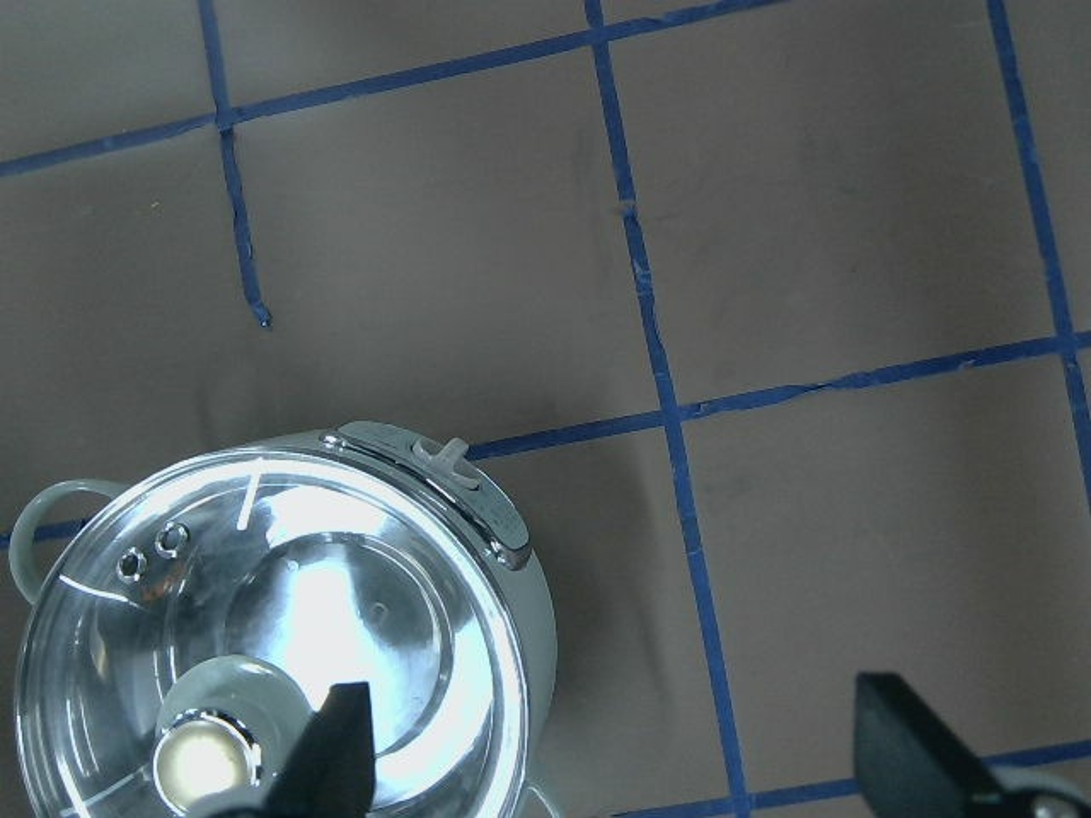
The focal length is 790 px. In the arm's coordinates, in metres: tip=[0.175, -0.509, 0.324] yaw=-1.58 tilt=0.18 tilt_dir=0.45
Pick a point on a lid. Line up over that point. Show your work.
Lid: pixel (341, 633)
Going straight down, the gripper lands at: (613, 538)
Error right in the image ≈ -0.157 m
Error up in the image ≈ -0.049 m
Image right, in the arm's axes = (cos(yaw), sin(yaw)) = (cos(-1.58), sin(-1.58)) = (-0.009, -1.000)
Image up, in the arm's axes = (-sin(yaw), cos(yaw)) = (1.000, -0.009)
Move = error right × image right + error up × image up = -0.157 × (-0.009, -1.000) + (-0.049) × (1.000, -0.009) = (-0.048, 0.157) m
New position = tip + move = (0.175, -0.509) + (-0.048, 0.157) = (0.127, -0.352) m
Length of the move = √((-0.048)² + 0.157²) = 0.164 m
Lined up before the move (within 0.02 m)? 0.164 ≥ 0.02, so no
